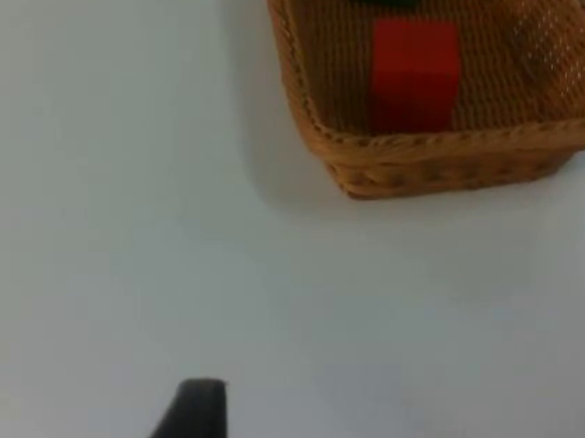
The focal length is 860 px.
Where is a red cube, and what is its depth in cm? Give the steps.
Location: (414, 86)
Endpoints: (372, 75), (457, 80)
Size in the image = √((457 − 372)² + (80 − 75)²) = 85 px
Real size ≈ 4.9 cm
Distance from the camera = focal length × real size / size in the image = 860 × 4.9 / 85 = 49.6 cm
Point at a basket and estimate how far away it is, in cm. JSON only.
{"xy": [550, 90], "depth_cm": 54.2}
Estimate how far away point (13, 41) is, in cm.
60.7
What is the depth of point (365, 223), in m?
0.501
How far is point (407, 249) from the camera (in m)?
0.489
